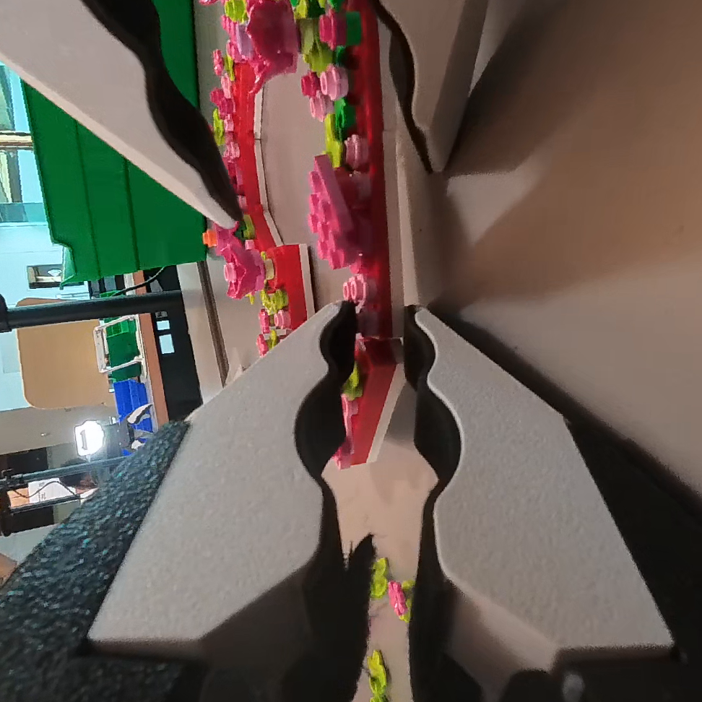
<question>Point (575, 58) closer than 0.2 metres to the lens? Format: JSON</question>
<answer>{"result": true}</answer>
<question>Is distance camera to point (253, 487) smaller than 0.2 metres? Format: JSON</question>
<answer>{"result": true}</answer>
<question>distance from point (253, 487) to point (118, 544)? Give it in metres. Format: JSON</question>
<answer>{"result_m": 0.019}</answer>
